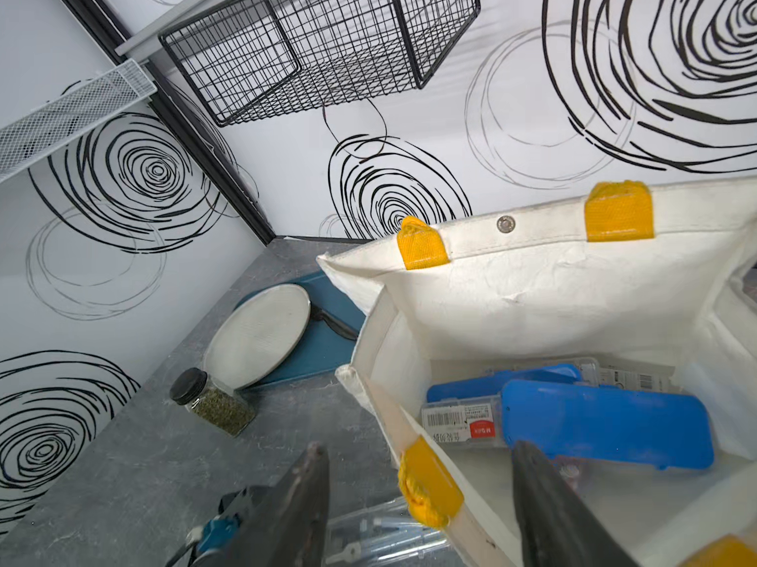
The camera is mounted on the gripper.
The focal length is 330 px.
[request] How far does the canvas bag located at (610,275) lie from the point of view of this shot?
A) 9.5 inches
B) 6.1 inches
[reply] A) 9.5 inches
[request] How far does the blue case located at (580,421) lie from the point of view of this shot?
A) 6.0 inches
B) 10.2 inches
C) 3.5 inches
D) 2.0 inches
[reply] B) 10.2 inches
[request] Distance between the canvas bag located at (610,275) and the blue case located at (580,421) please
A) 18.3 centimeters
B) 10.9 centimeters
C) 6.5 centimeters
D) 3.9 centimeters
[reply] B) 10.9 centimeters
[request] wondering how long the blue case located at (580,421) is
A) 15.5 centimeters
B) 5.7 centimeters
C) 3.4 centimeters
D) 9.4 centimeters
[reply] A) 15.5 centimeters
